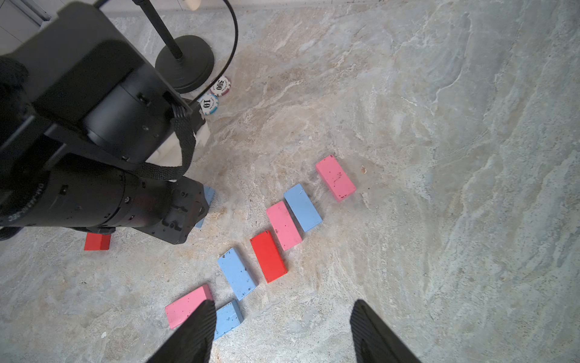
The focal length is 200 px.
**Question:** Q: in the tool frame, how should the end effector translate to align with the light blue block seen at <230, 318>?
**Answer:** left by 6.8 centimetres, down by 16.8 centimetres

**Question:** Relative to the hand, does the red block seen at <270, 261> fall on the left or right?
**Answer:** left

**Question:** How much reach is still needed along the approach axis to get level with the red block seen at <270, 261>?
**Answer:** 14.4 centimetres

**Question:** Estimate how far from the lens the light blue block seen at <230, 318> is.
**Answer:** 26.5 centimetres

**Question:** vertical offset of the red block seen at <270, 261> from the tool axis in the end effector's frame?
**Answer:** down by 11.4 centimetres

